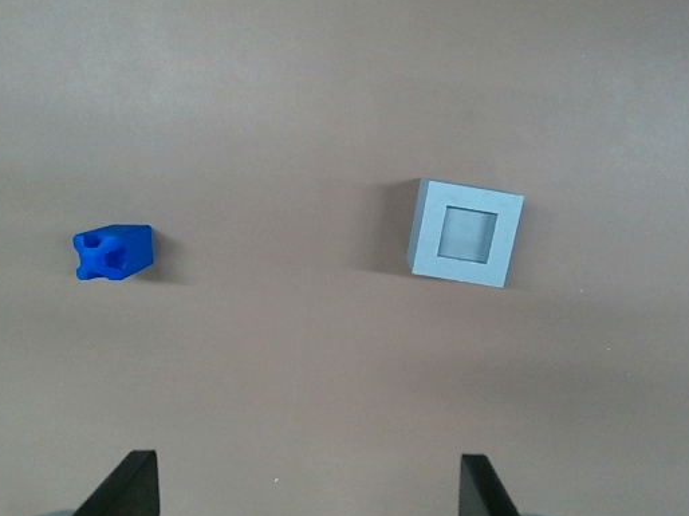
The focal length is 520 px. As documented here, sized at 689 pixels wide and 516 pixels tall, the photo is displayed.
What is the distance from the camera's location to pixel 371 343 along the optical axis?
60.0cm

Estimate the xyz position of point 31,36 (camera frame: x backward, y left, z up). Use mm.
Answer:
(-546, 327, 231)

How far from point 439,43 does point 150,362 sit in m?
0.483

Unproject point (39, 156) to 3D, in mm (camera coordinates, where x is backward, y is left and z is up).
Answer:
(-570, 334, 112)

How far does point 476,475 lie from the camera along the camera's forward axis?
0.127m

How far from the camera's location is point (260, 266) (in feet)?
1.921

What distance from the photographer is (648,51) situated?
52.9 cm

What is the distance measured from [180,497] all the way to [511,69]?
0.642 m

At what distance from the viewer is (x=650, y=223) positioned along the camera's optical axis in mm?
561

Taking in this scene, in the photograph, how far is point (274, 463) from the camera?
635mm

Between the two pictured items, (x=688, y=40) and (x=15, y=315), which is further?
(x=15, y=315)

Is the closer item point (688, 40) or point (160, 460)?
point (688, 40)

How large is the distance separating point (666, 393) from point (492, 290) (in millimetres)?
250

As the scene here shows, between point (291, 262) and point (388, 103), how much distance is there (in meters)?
0.200

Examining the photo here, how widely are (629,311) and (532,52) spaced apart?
0.306m

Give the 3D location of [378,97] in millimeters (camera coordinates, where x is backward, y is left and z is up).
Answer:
(-545, -36, 168)

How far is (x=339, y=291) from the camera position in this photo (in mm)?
588

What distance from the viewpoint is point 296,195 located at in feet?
1.864

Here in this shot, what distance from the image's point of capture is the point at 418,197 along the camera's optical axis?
54.6cm

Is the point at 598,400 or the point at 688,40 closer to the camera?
the point at 688,40

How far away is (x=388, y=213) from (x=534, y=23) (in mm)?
243
